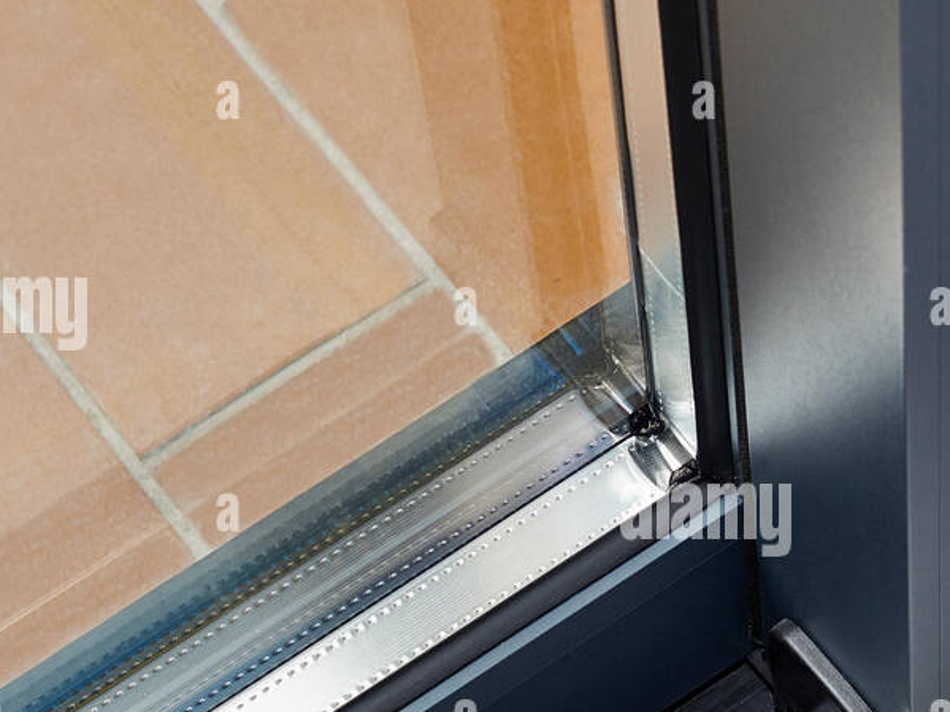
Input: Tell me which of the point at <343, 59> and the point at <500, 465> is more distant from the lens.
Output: The point at <500, 465>, by depth.
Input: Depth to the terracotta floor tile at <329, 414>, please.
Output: Close to 1.55 metres.
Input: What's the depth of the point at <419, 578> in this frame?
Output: Somewhere near 1.63 metres.
